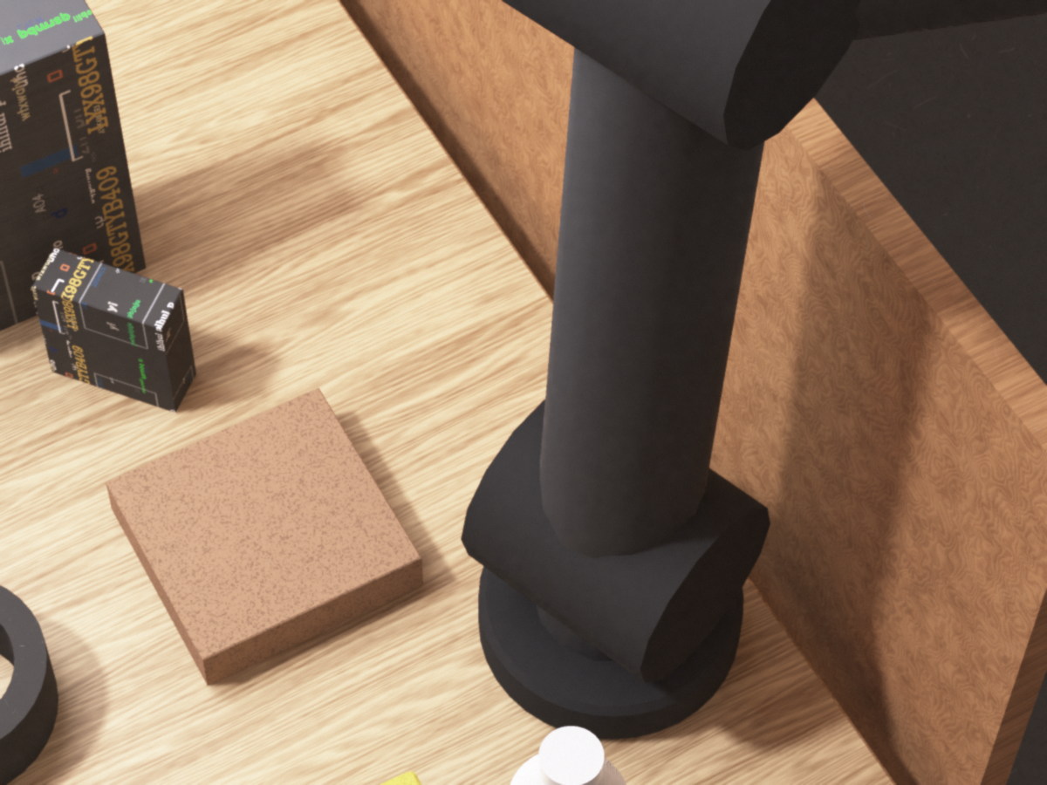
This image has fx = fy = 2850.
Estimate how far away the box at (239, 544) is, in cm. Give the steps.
Actual span ~ 13.3 cm
Opposite edges: (153, 585), (375, 481)
Apparent span = sqrt((375 - 153)**2 + (585 - 481)**2) = 245 px
Depth = focal length * actual span / apparent span = 2850 * 13.3 / 245 = 154.7 cm
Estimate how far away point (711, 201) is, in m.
1.18
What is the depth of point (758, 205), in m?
1.39
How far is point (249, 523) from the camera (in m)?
1.54
